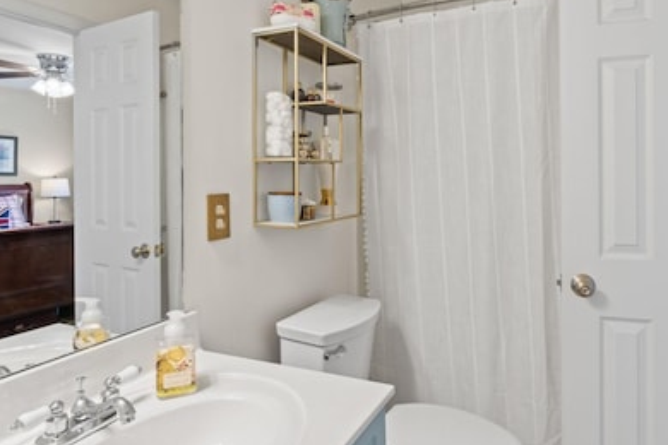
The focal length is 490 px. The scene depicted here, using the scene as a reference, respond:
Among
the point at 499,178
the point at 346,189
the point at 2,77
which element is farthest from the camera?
the point at 346,189

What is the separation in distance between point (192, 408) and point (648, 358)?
130 centimetres

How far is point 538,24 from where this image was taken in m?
1.58

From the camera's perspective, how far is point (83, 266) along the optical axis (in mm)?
1078

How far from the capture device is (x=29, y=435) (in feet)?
3.02

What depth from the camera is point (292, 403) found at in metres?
1.00

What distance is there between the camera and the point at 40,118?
37.7 inches

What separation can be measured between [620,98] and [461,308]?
923 mm

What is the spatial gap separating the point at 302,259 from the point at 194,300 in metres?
0.52

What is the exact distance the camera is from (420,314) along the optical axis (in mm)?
1918

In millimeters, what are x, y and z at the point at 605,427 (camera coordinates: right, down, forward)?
(859, 642, 1497)

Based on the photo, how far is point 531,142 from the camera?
164cm

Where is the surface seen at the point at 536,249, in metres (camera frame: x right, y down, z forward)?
(0.73, 0.09, 1.67)

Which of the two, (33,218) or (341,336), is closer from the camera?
(33,218)

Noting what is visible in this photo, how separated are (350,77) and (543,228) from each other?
3.22 feet

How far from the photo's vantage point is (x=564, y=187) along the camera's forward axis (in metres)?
1.48

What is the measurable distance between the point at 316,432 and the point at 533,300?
1.10 metres

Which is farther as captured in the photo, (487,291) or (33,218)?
(487,291)

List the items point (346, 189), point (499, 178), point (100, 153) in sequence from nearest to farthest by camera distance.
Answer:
point (100, 153), point (499, 178), point (346, 189)

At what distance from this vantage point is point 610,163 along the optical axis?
1405mm

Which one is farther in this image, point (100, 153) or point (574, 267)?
point (574, 267)

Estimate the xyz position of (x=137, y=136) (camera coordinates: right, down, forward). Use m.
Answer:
(-0.44, -0.20, 1.15)

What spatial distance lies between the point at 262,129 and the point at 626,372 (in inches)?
53.2
